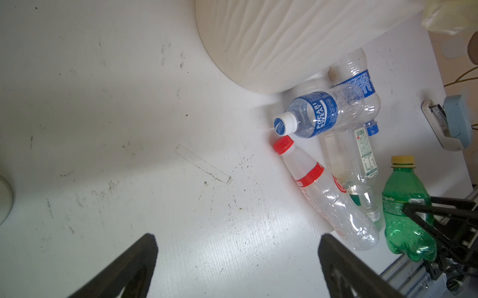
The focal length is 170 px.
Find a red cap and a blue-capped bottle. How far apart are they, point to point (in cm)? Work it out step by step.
Red cap: pixel (284, 143), depth ~ 25.1 cm
Blue-capped bottle: pixel (319, 111), depth ~ 23.5 cm
Gap across the image ~ 6.2 cm
Depth gap = 25.1 - 23.5 = 1.6 cm
Distance = sqrt(gap across the image**2 + depth gap**2) = sqrt(6.2**2 + 1.6**2) = 6.4 cm
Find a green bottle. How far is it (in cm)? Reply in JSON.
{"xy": [409, 240], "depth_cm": 27.4}
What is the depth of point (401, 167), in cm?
30.1
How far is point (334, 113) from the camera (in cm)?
24.7
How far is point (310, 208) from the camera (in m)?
0.287
